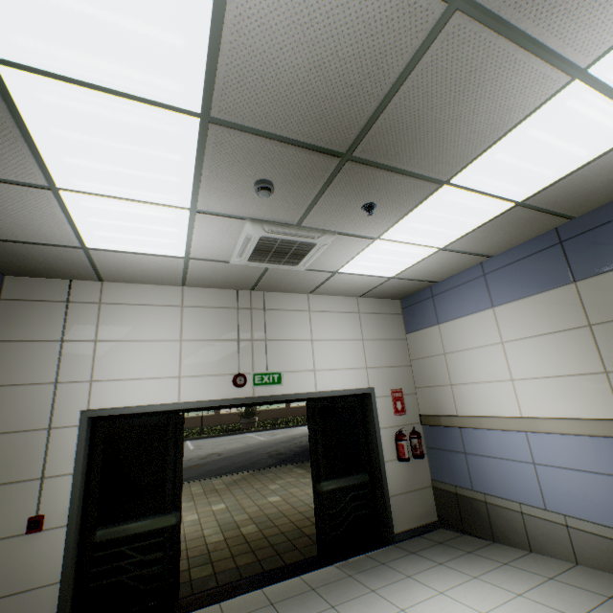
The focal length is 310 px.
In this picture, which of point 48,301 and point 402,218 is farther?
point 48,301

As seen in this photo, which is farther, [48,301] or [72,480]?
[48,301]

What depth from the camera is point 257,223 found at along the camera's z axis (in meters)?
2.99

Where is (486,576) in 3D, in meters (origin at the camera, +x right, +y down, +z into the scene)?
(1.95, 2.93, 3.34)

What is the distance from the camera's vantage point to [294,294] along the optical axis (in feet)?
17.0

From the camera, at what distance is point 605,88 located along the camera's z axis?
6.29ft

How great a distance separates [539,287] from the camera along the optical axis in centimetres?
378

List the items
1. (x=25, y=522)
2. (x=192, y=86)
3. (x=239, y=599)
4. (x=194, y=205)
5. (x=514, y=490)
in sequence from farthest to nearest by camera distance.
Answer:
(x=514, y=490) > (x=239, y=599) > (x=25, y=522) > (x=194, y=205) > (x=192, y=86)

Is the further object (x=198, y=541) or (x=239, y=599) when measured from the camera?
(x=198, y=541)

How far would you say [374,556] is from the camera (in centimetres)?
424

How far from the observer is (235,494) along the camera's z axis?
25.1 ft

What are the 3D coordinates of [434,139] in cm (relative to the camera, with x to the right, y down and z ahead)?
(91, -119, 218)

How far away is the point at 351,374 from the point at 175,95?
4436mm

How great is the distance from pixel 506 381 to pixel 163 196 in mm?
4593

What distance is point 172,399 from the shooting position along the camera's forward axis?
13.2ft

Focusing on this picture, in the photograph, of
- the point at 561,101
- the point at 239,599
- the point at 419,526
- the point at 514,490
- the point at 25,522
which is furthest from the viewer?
the point at 419,526

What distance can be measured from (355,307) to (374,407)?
1.75 metres

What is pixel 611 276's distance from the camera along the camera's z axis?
3.17 meters

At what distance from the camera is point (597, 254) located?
10.8 ft

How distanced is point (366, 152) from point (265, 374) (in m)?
3.34

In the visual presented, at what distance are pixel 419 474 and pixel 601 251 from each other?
4.08 metres

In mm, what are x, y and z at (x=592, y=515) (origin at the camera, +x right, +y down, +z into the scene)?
(3015, 2207, 3232)

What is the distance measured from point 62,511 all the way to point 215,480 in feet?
22.0
